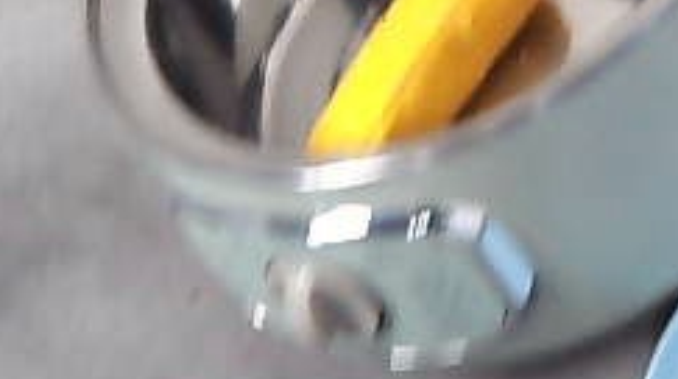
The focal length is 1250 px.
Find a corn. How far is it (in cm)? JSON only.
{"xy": [422, 59], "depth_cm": 44.3}
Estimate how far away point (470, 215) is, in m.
0.364
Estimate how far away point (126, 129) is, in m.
0.413
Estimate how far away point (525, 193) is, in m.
0.363
